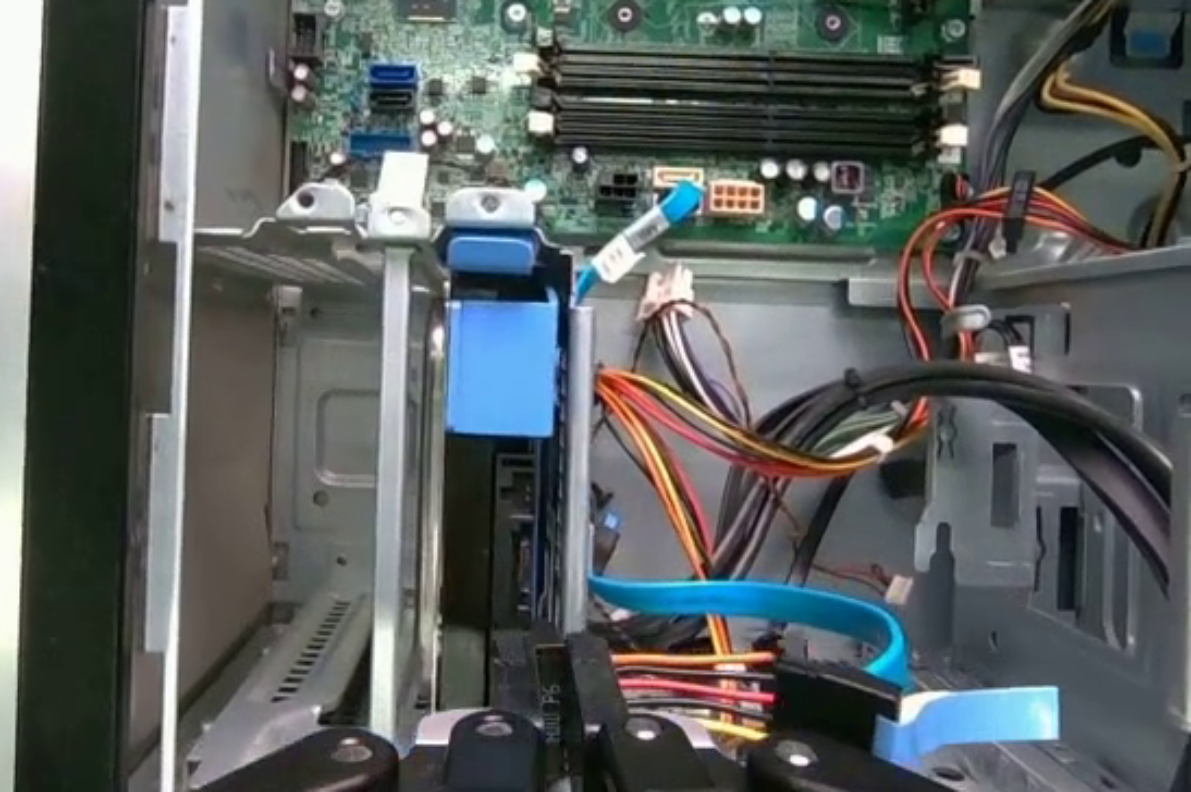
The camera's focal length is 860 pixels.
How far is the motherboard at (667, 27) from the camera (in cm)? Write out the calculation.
Physical size ≈ 24.3 cm
Endpoints: (292, 27), (967, 27)
Size in pixels = 967 - 292 = 675 px
Depth = focal length * physical size / size in pixels = 860 * 24.3 / 675 = 31.0 cm
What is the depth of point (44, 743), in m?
0.154
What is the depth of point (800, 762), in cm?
10.4
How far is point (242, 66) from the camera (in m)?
0.269
